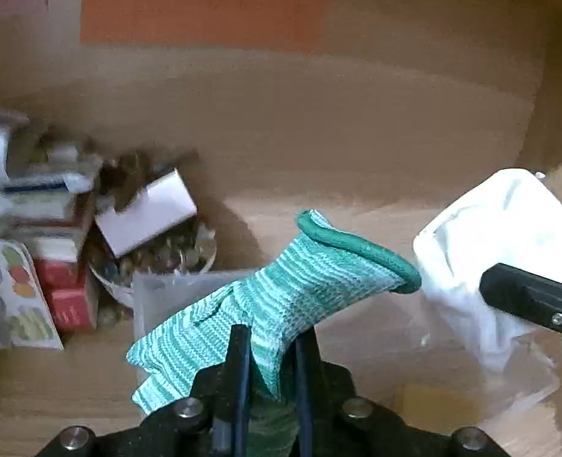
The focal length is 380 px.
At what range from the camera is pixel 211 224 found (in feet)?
1.157

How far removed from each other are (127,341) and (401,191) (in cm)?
31.8

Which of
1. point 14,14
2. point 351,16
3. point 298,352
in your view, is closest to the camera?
point 298,352

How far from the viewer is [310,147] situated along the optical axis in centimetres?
34.4

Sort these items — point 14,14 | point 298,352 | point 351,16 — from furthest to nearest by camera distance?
1. point 351,16
2. point 14,14
3. point 298,352

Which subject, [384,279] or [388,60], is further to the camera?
[388,60]

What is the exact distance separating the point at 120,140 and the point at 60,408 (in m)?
0.214

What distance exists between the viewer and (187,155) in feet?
1.017

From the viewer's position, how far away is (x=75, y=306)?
0.788 ft

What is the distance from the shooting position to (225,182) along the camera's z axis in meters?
0.336

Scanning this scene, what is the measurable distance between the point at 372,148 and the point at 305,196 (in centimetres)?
8.5

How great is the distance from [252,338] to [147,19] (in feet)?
0.834

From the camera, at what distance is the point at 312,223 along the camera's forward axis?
12.4 centimetres

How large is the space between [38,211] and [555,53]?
56.3 centimetres

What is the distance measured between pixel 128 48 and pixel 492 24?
367mm

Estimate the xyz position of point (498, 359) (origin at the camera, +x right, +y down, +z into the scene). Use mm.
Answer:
(114, 67, 161)

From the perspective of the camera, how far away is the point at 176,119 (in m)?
0.291

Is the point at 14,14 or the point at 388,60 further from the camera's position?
the point at 388,60

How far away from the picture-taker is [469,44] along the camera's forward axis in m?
0.325

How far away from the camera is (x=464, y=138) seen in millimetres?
390

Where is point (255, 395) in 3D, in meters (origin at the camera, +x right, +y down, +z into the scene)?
(-0.008, 0.050, 0.103)

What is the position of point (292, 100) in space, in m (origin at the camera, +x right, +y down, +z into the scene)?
(0.011, -0.112, 0.314)

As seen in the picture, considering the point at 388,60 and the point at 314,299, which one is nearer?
the point at 314,299
